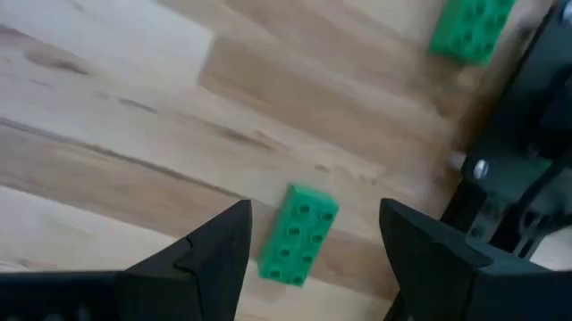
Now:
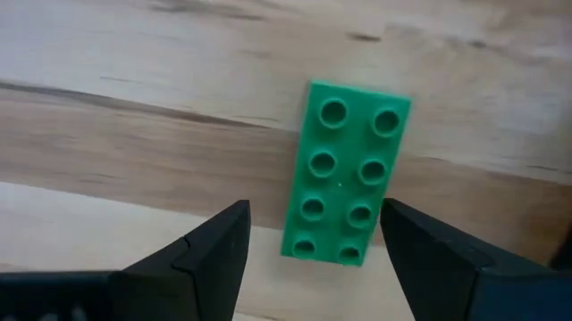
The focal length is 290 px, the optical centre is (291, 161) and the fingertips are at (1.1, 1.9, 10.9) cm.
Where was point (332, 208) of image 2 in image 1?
[294, 254]
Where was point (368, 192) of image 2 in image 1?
[313, 249]
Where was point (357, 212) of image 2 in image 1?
[306, 258]
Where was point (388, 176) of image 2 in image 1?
[323, 242]
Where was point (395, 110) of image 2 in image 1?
[332, 212]
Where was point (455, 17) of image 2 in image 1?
[365, 167]
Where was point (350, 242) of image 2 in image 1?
[299, 273]
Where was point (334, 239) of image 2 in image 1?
[291, 271]
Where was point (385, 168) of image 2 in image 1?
[322, 238]
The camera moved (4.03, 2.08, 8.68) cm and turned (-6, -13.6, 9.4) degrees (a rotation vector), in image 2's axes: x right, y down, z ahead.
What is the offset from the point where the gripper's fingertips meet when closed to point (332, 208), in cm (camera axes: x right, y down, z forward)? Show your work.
Same point in image 1: (294, 254)
Lens distortion: small
Corrected for the turn = (294, 254) rotated by (6, 13.6, -9.4) degrees = (376, 217)
Disparity in x = 376 - 332 = 44 px
Pixels from centre = 376 - 291 = 85 px
Depth = (focal length × move right - pixels from centre × move ahead) / disparity = (290 × 4.03 - 85 × 8.68) / 44 = (1168.7 - 737.8) / 44 = 430.9 / 44 = 9.8 cm
Right of the camera = (x - centre x) × depth / focal length = (332 - 291) × 9.8 / 290 = 1.4 cm
Down from the camera = (y - centre y) × depth / focal length = (208 - 161) × 9.8 / 290 = 1.6 cm
Offset = (right, down, depth) - fingertips = (1.4, 1.6, 9.8) - (1.1, 1.9, 10.9) = (0.3, -0.3, -1.1) cm
Is that point where the fingertips would close? yes
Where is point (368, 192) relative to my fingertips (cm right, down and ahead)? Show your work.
Same point in image 1: (313, 249)
Lens distortion: small
Corrected for the turn = (313, 249) rotated by (6, 13.6, -9.4) degrees = (395, 210)
Disparity in x = 395 - 368 = 27 px
Pixels from centre = 395 - 291 = 104 px
Depth = (focal length × move right - pixels from centre × move ahead) / disparity = (290 × 4.03 - 104 × 8.68) / 27 = (1168.7 - 902.72) / 27 = 265.98 / 27 = 9.9 cm
Right of the camera = (x - centre x) × depth / focal length = (368 - 291) × 9.9 / 290 = 2.6 cm
Down from the camera = (y - centre y) × depth / focal length = (192 - 161) × 9.9 / 290 = 1.1 cm
Offset = (right, down, depth) - fingertips = (2.6, 1.1, 9.9) - (1.1, 1.9, 10.9) = (1.5, -0.8, -1.0) cm
Is that point where the fingertips would close? maybe
